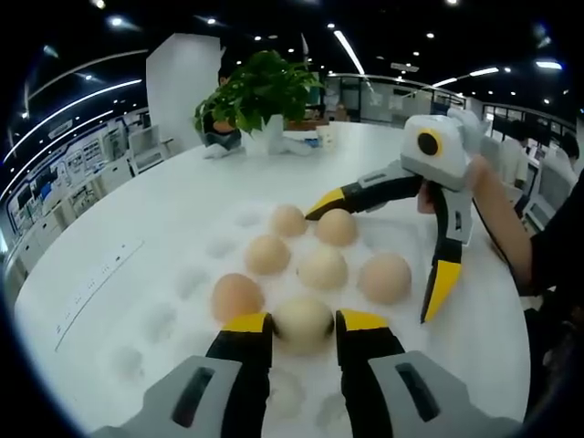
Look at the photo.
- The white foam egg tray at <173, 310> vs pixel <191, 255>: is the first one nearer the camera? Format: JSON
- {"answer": true}
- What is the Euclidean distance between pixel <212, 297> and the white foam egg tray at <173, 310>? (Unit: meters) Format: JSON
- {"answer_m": 0.042}
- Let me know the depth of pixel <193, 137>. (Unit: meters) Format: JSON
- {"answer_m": 2.543}
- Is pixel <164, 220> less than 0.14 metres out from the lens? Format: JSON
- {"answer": false}
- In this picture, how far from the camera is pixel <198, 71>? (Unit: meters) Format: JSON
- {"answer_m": 2.175}
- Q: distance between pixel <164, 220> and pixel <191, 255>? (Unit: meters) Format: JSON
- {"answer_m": 0.186}
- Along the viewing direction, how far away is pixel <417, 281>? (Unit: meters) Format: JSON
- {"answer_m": 0.141}
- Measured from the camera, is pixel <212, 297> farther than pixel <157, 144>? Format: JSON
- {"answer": false}
